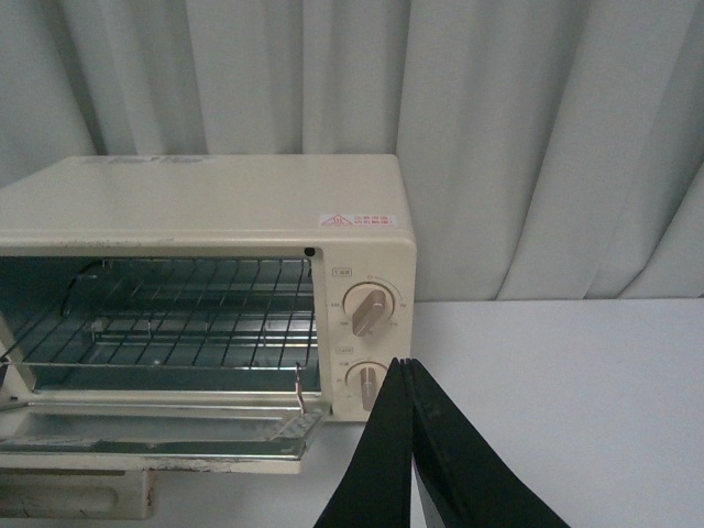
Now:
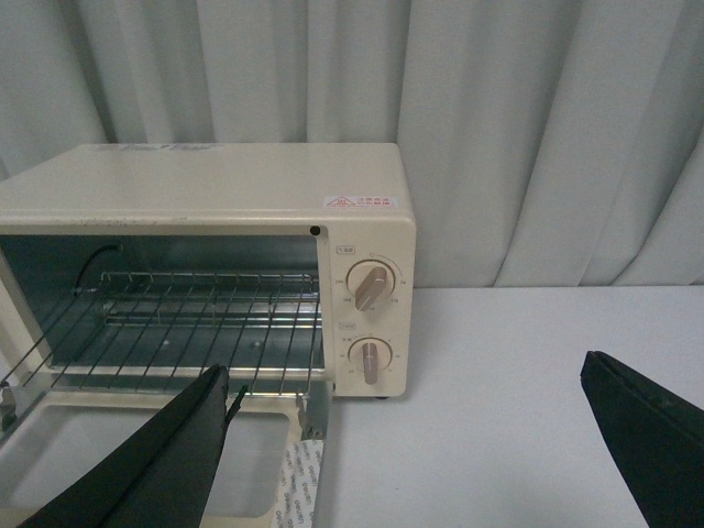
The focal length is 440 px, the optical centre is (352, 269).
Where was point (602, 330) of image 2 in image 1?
[609, 346]
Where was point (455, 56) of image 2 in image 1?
[457, 65]
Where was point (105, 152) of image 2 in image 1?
[92, 165]
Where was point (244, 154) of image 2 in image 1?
[237, 167]
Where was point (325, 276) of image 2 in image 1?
[320, 299]
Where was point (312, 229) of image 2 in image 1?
[307, 250]
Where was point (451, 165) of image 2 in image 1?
[452, 176]
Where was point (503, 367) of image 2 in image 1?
[507, 387]
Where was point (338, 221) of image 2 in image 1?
[334, 242]
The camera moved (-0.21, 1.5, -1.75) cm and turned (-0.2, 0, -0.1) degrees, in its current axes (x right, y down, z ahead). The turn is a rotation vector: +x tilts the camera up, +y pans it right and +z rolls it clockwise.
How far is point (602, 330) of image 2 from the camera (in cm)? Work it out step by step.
Same point in image 1: (609, 346)
Lens distortion: small
Without the rotation = (609, 346) rotated by (0.2, 0, 0.1) degrees = (609, 345)
Parallax in y = 345 - 330 = 15 px
Pixels from centre = 345 - 269 = 76 px
Depth = (focal length × move down - pixels from centre × move ahead) / parallax = (440 × 1.5 - 76 × (-1.75)) / 15 = (660 - (-133)) / 15 = 793 / 15 = 52.9 cm
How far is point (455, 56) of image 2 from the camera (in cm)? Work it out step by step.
Same point in image 1: (457, 65)
Lens distortion: small
Without the rotation = (457, 65) rotated by (0.2, 0, 0.1) degrees = (458, 63)
Parallax in y = 63 - 56 = 7 px, too small to triangulate
Estimated depth ≈ 42.1 cm
